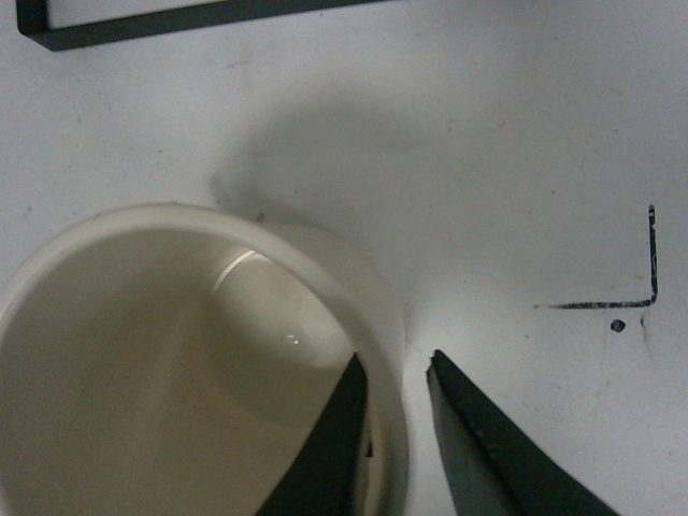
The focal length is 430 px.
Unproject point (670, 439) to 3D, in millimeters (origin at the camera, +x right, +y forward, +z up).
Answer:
(114, 149, -62)

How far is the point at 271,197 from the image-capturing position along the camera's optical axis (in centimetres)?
17.3

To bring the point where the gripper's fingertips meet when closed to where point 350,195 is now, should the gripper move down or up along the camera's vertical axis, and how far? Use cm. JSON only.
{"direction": "up", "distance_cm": 4.9}

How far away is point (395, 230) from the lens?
0.164m

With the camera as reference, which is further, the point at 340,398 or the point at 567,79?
the point at 567,79

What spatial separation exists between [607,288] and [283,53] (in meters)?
0.152

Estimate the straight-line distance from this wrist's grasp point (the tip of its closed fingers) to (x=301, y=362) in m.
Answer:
0.072

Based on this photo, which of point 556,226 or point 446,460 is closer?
point 446,460

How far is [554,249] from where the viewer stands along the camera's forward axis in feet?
0.508

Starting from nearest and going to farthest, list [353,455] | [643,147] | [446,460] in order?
[353,455] < [446,460] < [643,147]

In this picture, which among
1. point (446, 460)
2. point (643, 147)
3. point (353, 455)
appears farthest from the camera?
point (643, 147)

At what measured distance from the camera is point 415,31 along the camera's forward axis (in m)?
0.162

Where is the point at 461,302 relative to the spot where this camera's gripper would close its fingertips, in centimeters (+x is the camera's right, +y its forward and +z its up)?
(3.6, 6.0, 0.8)

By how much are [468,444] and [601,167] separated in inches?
4.84

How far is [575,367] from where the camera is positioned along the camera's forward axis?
6.07 inches

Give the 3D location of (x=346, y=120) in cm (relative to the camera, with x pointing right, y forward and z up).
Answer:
(0.1, 16.7, 5.6)

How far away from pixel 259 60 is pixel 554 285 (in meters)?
0.144

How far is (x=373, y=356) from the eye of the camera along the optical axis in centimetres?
7.8

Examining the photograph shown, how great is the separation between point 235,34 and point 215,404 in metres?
0.146

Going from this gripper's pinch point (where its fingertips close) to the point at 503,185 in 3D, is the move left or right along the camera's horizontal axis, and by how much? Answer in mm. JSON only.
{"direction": "right", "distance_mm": 51}

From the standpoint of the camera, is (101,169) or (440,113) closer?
(440,113)

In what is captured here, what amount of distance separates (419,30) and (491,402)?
5.56 inches

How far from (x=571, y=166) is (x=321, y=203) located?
0.093 m

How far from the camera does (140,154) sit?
18.2 centimetres

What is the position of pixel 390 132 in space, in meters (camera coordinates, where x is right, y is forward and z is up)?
(0.018, 0.164, 0.050)

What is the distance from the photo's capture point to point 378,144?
165mm

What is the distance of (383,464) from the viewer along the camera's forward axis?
0.080m
